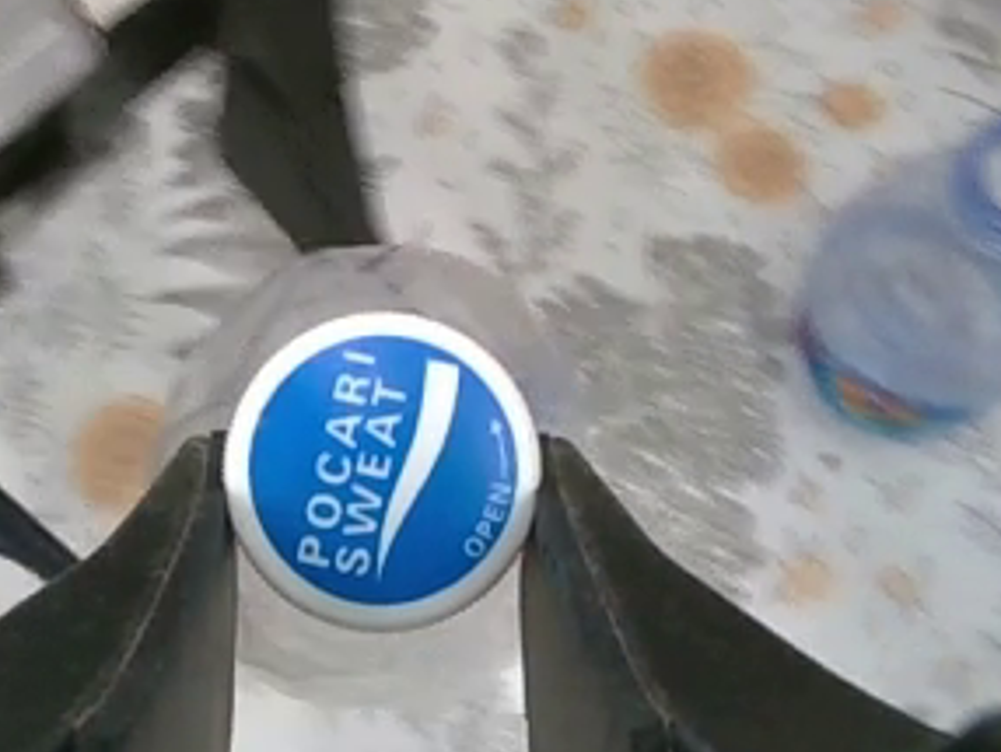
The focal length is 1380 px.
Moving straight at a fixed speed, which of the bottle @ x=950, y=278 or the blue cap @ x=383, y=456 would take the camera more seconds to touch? The bottle.
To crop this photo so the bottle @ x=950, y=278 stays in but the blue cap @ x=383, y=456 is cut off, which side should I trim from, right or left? Left.
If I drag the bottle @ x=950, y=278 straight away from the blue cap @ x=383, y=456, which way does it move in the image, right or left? Right.
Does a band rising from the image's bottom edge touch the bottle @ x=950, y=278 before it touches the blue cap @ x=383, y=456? No.
